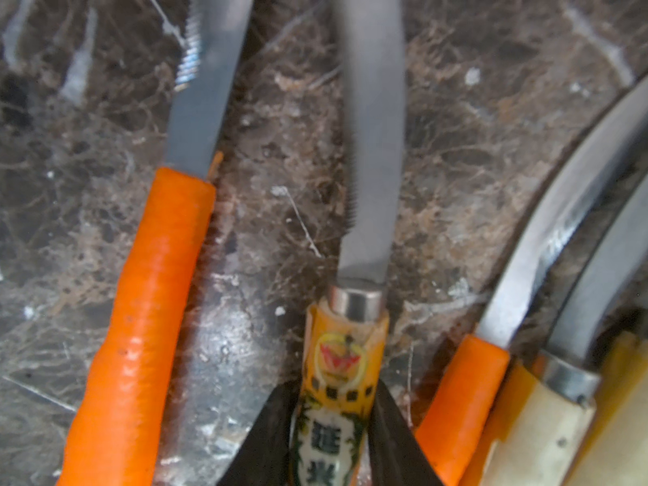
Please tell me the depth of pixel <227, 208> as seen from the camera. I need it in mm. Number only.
83
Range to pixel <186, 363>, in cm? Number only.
9.5
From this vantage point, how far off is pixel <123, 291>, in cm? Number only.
7.2
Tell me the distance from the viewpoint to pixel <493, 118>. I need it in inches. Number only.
3.0
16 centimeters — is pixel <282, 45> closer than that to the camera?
yes
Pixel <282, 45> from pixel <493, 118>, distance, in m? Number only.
0.062
